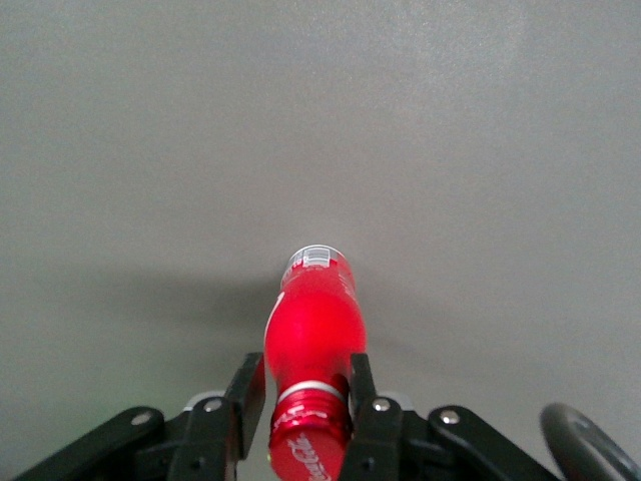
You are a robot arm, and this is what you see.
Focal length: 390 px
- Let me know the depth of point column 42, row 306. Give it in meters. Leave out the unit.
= 0.296
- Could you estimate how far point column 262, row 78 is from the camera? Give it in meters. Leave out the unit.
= 0.267
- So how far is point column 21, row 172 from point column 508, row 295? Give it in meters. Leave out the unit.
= 0.378
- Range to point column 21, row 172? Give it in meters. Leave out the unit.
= 0.274
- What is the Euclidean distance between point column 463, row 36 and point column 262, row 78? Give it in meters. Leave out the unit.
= 0.142
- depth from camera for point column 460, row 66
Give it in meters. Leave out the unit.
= 0.270
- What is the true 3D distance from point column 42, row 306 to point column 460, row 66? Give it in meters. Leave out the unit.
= 0.359
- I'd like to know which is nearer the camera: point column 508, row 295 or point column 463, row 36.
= point column 463, row 36
